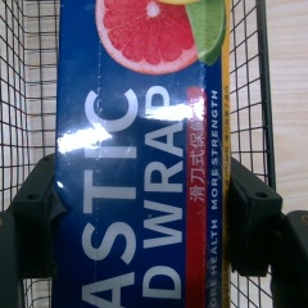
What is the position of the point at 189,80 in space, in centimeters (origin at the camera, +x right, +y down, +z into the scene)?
(0.9, -1.9, 7.4)

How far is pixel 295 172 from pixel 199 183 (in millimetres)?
205

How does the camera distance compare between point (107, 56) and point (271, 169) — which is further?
point (271, 169)

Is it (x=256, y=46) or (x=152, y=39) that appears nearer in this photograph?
(x=152, y=39)

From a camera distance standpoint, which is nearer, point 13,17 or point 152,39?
point 152,39

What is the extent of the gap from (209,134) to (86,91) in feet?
0.109

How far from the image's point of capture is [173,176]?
72 millimetres

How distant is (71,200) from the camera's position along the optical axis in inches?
2.74

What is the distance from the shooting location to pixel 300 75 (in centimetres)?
25.1

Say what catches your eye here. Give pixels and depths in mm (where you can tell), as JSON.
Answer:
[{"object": "long blue plastic wrap box", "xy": [138, 159], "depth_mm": 71}, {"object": "black wire basket", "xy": [9, 96]}]

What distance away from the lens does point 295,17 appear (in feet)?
0.822

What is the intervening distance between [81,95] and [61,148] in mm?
15

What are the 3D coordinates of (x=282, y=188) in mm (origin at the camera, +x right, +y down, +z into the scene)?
(103, 28, 247)

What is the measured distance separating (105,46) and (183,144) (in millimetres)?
32

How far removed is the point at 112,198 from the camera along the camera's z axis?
70 mm

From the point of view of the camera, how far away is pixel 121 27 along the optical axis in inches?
2.85

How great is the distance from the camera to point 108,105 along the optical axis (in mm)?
71

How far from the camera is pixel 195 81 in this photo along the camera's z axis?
0.074 metres
